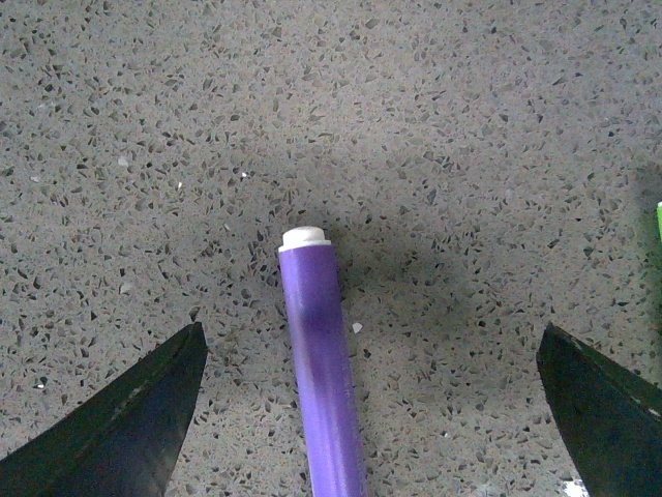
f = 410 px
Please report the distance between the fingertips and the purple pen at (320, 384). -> About 2.3 centimeters.
